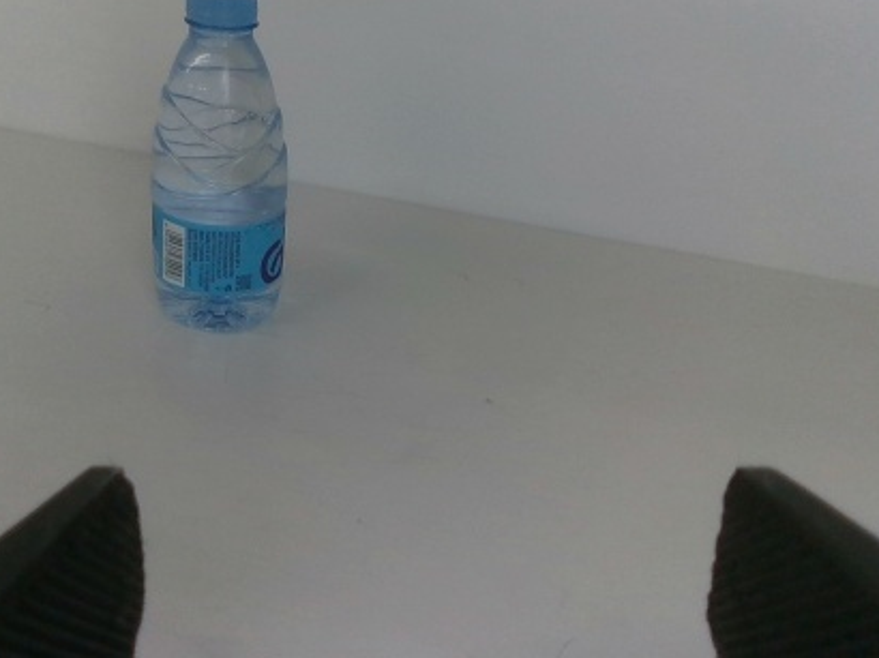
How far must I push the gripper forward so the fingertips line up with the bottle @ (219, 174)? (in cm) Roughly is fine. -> roughly 33 centimeters
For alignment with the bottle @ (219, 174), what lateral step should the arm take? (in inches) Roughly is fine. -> left: 3 inches
